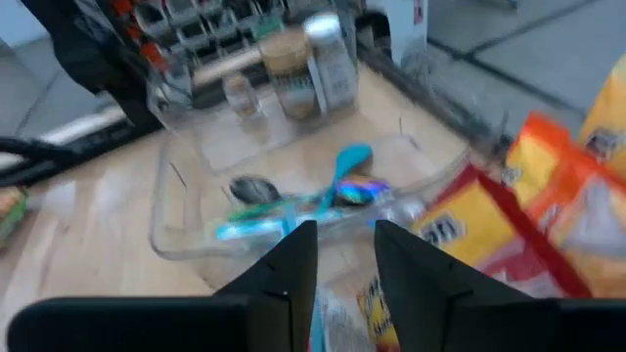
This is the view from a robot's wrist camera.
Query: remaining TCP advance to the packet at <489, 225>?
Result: 0.042 meters
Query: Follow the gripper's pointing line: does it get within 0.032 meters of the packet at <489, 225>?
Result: no
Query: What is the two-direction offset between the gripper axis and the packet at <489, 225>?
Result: 0.076 meters right, 0.021 meters down
